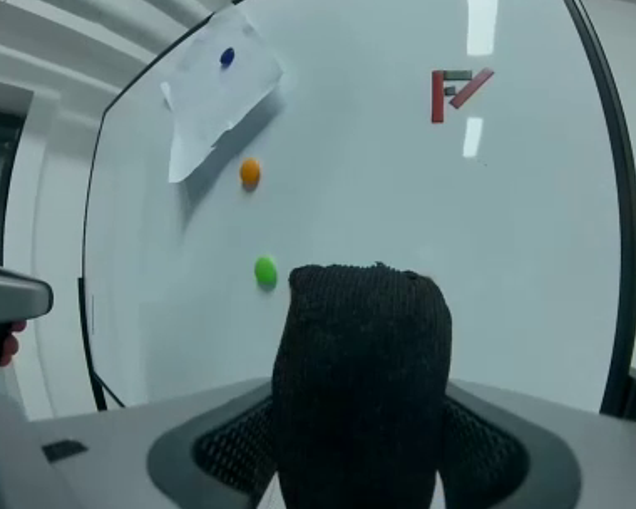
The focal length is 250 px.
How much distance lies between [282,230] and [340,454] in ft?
0.730

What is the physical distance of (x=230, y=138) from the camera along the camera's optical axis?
12.74 inches

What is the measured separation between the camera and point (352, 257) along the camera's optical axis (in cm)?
23.0

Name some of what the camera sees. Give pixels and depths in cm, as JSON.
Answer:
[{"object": "black eraser", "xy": [364, 389], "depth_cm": 7.4}]

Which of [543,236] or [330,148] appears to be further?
[330,148]

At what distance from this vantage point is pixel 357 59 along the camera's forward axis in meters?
0.232

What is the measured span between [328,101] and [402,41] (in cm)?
10.3

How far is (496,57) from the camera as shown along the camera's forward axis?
160 mm

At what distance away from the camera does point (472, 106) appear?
175 mm

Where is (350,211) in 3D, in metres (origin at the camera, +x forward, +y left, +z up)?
(0.232, -0.030, 0.040)

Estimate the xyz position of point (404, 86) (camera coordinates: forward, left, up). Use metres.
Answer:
(0.206, -0.078, 0.163)

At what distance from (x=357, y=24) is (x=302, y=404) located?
360mm

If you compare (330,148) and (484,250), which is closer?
(484,250)

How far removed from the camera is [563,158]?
137 millimetres

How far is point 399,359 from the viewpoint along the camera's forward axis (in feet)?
0.241

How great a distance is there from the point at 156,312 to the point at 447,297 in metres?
0.458

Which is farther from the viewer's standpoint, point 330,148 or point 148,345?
point 148,345

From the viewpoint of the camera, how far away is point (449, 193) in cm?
18.6
